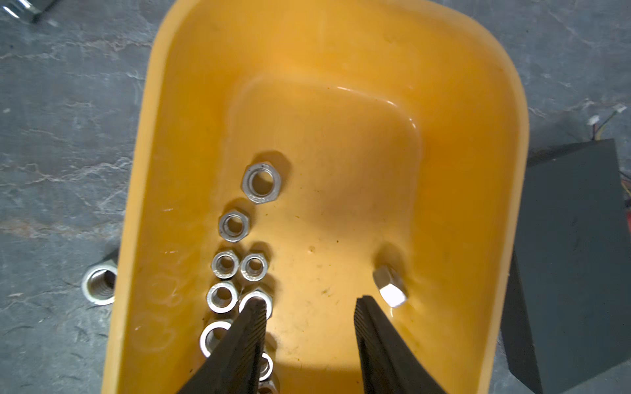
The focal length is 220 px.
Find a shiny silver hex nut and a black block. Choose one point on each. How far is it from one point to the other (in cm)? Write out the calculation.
Shiny silver hex nut: pixel (388, 282), depth ≈ 14.7 cm
Black block: pixel (566, 319), depth ≈ 16.3 cm
Difference in the image plane ≈ 14.1 cm
Depth difference = 16.3 − 14.7 = 1.6 cm
Total distance = √(difference in the image plane² + depth difference²) = √(14.1² + 1.6²) = 14.2 cm
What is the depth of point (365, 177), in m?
0.159
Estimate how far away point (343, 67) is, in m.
0.139
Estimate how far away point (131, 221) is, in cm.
8.1
